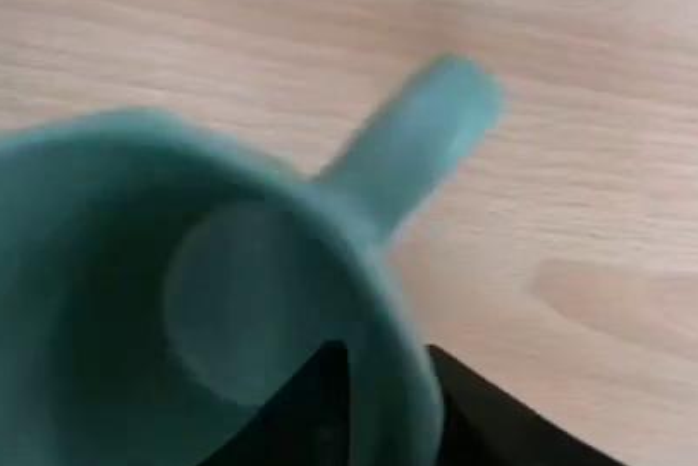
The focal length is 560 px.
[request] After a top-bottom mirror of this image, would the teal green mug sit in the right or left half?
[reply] left
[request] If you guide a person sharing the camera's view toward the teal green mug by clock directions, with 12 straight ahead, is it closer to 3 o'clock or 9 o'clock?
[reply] 9 o'clock
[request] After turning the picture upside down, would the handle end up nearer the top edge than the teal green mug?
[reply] no
